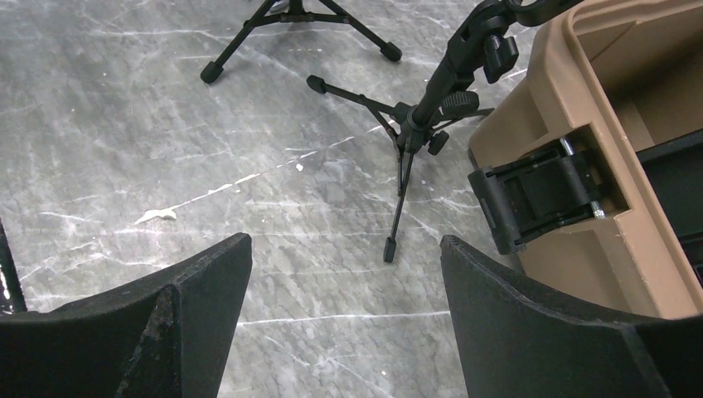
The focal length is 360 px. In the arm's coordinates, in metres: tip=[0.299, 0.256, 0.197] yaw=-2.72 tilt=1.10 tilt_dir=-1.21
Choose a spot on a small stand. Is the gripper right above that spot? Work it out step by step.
Small stand: pixel (286, 18)
Spot straight below the gripper: (331, 263)
Gap right in the picture ≈ -0.049 m
Gap up in the picture ≈ 0.240 m
Picture right, in the arm's axes = (cos(yaw), sin(yaw)) = (cos(-2.72), sin(-2.72)) = (-0.912, -0.409)
Picture up, in the arm's axes = (-sin(yaw), cos(yaw)) = (0.409, -0.912)
Move = gap right · picture right + gap up · picture up = -0.049 · (-0.912, -0.409) + 0.240 · (0.409, -0.912) = (0.143, -0.199) m
Target = tip + move = (0.299, 0.256) + (0.143, -0.199) = (0.442, 0.057) m
Distance to move = √(0.143² + (-0.199)²) = 0.245 m
Lined up (within 0.02 m)? 0.245 ≥ 0.02, so no
